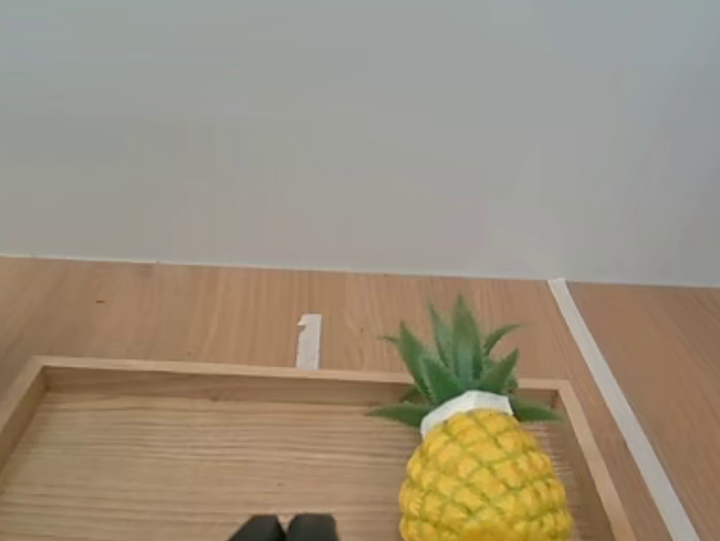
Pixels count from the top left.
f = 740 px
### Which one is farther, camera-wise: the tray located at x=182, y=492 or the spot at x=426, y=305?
The spot at x=426, y=305.

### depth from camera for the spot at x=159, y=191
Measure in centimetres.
47.4 cm.

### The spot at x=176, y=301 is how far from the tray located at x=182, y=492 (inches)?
7.0 in.

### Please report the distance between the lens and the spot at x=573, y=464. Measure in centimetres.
31.7 cm.

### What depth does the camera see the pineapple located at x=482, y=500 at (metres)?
0.231 m.

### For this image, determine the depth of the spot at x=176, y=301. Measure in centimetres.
45.3 cm.

